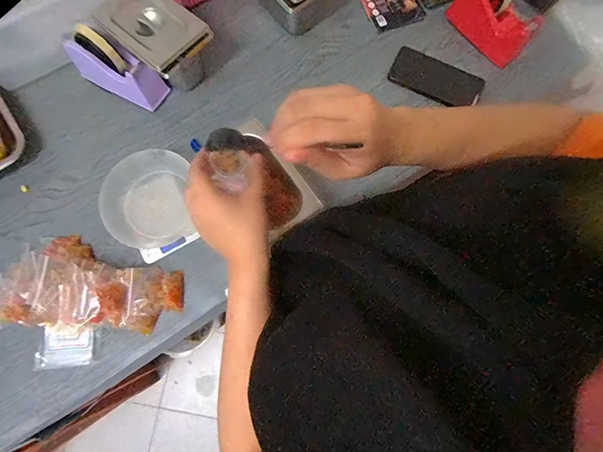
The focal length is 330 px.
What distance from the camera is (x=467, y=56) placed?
64.6cm

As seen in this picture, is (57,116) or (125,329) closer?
(125,329)

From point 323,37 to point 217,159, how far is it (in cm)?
43.1

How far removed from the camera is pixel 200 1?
635mm

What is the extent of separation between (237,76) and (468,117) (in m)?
0.467

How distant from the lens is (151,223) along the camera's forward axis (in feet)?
1.794

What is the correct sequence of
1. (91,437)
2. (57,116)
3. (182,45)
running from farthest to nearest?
(91,437), (57,116), (182,45)

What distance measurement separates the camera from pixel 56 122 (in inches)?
23.28

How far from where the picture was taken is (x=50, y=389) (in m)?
0.522

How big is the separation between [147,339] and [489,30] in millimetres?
795

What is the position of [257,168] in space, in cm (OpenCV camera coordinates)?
(-4.7, -6.1, 35.0)

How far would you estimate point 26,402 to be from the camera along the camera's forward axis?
0.514 meters

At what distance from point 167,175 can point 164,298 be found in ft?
0.663

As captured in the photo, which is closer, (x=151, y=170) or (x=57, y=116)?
(x=151, y=170)

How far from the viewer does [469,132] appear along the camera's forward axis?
0.991ft

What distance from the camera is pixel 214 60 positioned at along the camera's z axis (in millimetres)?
630

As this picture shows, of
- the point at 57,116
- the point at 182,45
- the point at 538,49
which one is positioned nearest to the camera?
the point at 182,45

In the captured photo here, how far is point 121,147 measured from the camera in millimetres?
592

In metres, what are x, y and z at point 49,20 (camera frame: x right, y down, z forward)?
(-0.439, -0.357, 0.564)

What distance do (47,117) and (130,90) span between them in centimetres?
16.8

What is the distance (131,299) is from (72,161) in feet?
0.912

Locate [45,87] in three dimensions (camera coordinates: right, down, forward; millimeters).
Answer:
(-473, -255, 601)
